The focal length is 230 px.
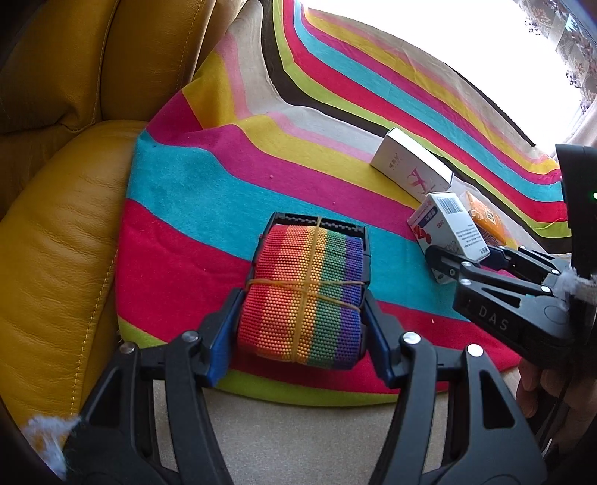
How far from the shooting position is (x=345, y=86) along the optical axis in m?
0.335

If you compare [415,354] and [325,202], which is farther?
[325,202]

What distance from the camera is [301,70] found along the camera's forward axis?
291mm

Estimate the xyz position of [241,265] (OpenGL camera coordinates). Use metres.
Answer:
(-0.037, -0.020, -0.136)

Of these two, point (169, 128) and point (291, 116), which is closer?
point (169, 128)

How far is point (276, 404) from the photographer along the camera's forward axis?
95mm

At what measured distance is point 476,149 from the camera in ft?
1.301

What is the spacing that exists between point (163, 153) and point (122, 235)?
7.0cm

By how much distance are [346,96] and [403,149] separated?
19.9 cm

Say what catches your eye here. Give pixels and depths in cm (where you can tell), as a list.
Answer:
- yellow leather sofa (56,224)
- rolled rainbow strap (304,291): 9.5 cm
- striped cloth (224,194): 16.0 cm

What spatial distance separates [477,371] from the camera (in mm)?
49

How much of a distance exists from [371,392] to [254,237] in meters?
0.121

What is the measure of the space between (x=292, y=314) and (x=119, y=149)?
0.199 m

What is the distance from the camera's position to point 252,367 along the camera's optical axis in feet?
0.325

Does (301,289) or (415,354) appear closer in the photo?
(415,354)

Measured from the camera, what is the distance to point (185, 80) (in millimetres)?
180

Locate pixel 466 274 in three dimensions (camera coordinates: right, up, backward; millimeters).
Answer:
(103, -25, -115)

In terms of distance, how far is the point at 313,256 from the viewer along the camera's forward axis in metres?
0.106
